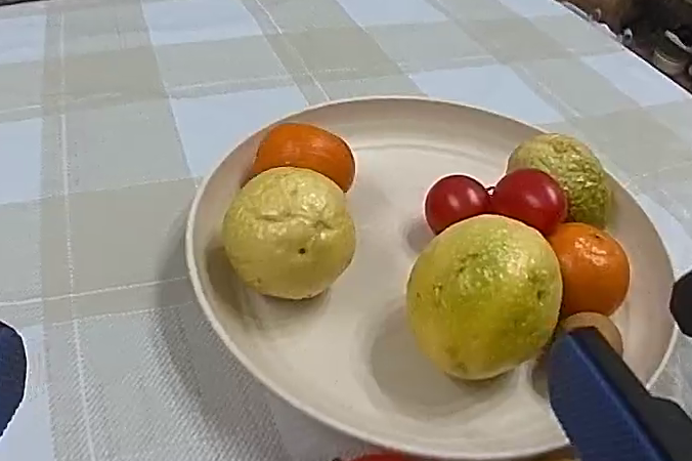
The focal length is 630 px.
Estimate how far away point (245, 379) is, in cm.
20.5
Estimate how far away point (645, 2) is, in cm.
146.4
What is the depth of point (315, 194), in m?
0.212
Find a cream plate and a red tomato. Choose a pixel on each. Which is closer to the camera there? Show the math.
Cream plate: pixel (339, 353), depth ≈ 21.2 cm
Red tomato: pixel (458, 197), depth ≈ 24.4 cm
Depths: 21.2 < 24.4
Closer: cream plate
